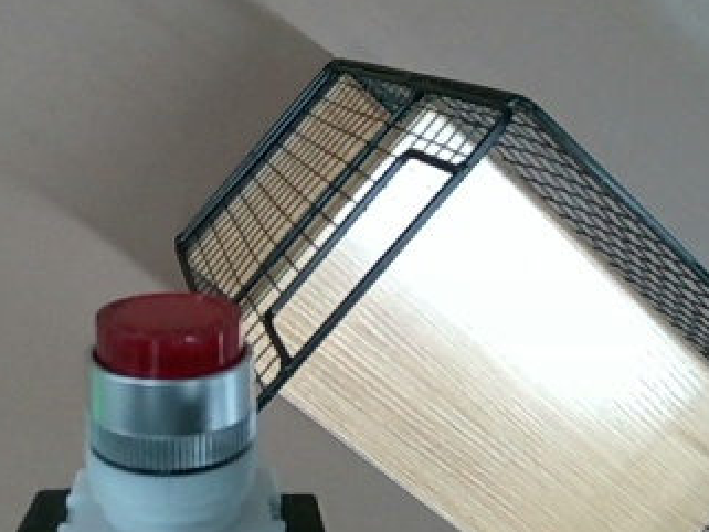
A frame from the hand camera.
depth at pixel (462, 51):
21.9 inches
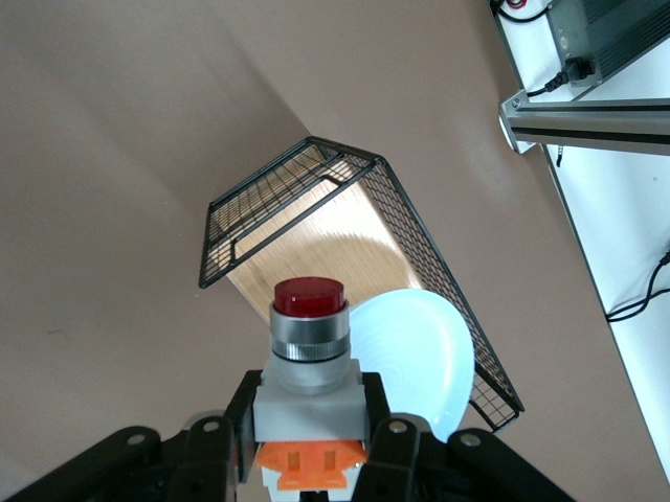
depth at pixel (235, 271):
14.6 inches
